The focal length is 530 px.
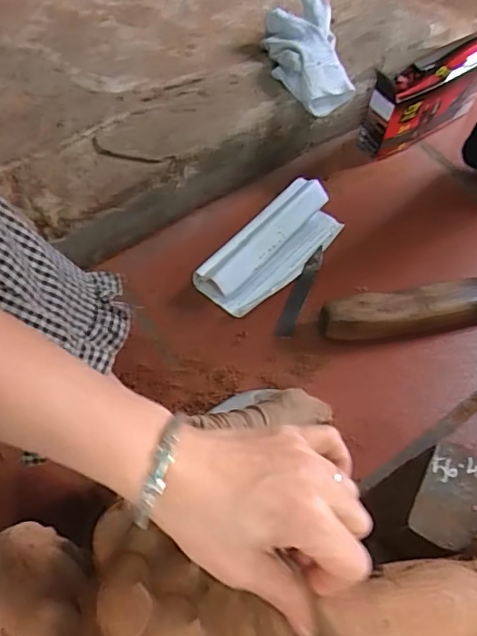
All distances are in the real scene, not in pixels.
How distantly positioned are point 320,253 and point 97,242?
0.286 metres

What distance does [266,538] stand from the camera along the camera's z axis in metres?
0.255

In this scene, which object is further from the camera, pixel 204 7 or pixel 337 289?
pixel 204 7

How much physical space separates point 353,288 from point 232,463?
0.447 metres

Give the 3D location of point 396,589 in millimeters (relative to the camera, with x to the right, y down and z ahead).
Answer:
(88, 150, 298)

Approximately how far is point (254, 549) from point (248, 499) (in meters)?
0.030

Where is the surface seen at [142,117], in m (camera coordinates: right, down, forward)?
(-0.123, -0.258, 0.670)

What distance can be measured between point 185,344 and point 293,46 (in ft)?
1.480

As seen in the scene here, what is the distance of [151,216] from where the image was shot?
0.668 metres

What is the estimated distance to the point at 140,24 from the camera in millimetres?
891

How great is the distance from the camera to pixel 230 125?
0.673 metres

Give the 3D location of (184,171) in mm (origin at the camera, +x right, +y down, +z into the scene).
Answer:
(-68, -183, 655)

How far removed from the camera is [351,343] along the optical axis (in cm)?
61.7

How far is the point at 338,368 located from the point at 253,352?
0.322ft

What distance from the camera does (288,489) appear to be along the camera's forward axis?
25.8cm

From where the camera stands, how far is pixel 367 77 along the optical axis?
773 mm

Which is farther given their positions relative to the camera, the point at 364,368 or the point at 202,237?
the point at 202,237

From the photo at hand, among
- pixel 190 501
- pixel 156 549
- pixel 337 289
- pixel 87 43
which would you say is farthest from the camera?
pixel 87 43

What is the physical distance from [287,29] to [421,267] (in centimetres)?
42.0

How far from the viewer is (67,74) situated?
2.526 ft

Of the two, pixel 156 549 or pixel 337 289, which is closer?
pixel 156 549

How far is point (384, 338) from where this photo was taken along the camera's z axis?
621 mm

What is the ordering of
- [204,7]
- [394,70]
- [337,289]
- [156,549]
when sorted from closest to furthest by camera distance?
[156,549], [337,289], [394,70], [204,7]
